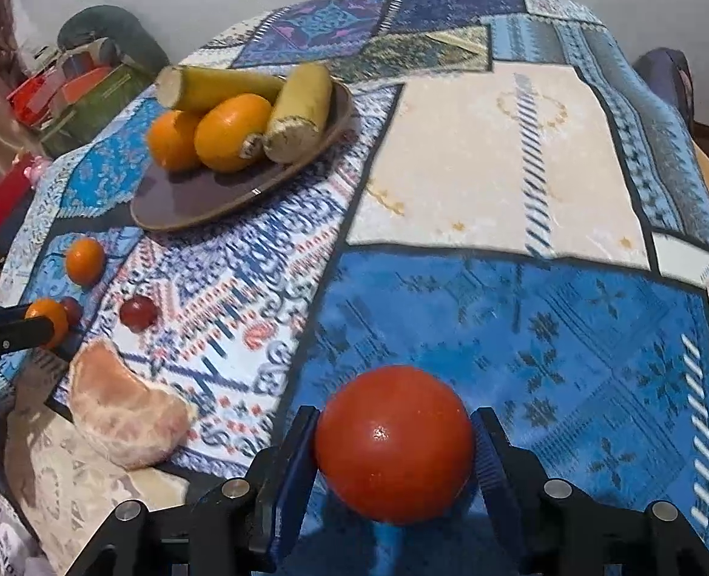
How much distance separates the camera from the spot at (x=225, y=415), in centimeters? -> 15.7 cm
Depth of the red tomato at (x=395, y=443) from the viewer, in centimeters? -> 9.2 cm
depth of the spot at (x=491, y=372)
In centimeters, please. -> 14.4 cm
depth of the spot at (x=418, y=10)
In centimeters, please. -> 45.1 cm
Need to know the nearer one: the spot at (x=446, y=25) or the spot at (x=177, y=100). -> The spot at (x=177, y=100)
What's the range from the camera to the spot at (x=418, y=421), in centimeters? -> 9.5 cm
